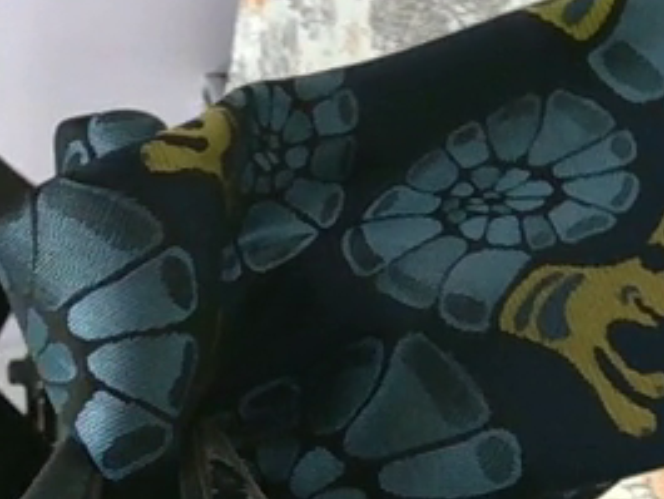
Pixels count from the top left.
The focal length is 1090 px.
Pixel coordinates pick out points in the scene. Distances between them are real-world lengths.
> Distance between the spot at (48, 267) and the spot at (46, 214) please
Roughly 0.007 m.
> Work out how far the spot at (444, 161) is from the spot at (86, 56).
roughly 0.674 m
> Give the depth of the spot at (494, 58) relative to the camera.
About 0.155 m from the camera.
